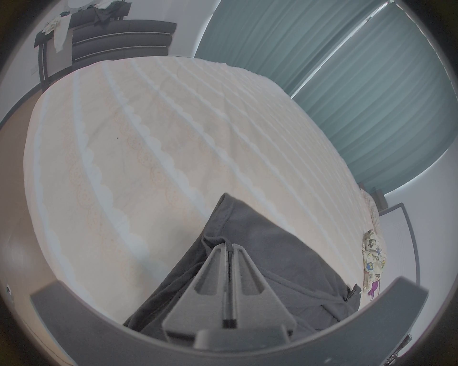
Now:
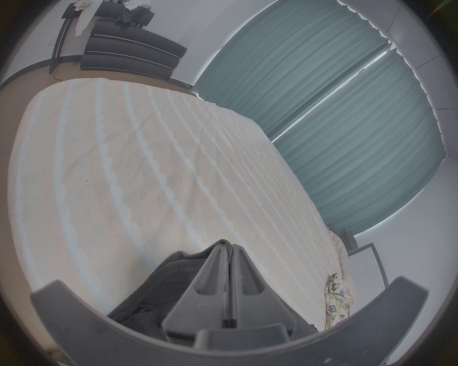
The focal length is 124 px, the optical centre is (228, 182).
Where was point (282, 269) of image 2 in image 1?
[328, 218]
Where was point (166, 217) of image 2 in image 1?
[212, 161]
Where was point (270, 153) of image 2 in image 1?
[293, 107]
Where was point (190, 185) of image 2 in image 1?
[228, 132]
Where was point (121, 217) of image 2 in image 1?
[163, 166]
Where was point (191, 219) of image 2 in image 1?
[237, 163]
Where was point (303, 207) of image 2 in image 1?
[334, 161]
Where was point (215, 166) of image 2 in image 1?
[246, 116]
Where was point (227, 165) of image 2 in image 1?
[256, 115]
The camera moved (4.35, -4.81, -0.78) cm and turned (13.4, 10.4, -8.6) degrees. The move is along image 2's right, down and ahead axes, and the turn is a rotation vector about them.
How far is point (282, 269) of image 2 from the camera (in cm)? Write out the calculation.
Same point in image 1: (328, 218)
Lens distortion: too large to triangulate
Estimated depth ≈ 28.7 cm
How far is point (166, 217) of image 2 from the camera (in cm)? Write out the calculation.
Same point in image 1: (212, 161)
Lens distortion: too large to triangulate
Estimated depth ≈ 17.4 cm
